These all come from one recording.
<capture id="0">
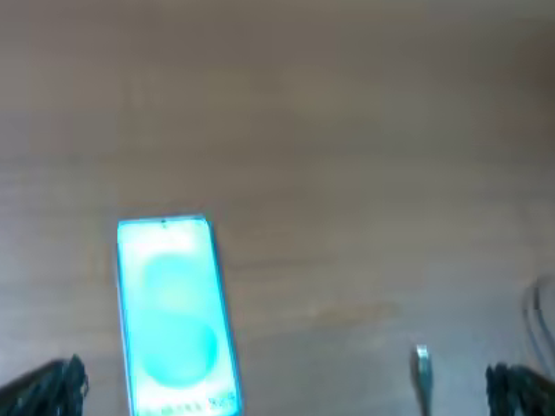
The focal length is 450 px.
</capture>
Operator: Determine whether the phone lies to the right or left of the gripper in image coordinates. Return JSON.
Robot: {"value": "left"}
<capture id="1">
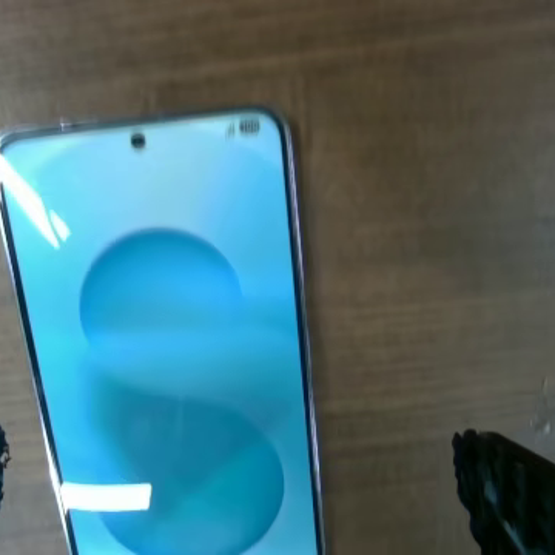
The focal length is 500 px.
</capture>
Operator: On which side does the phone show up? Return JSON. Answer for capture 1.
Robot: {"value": "left"}
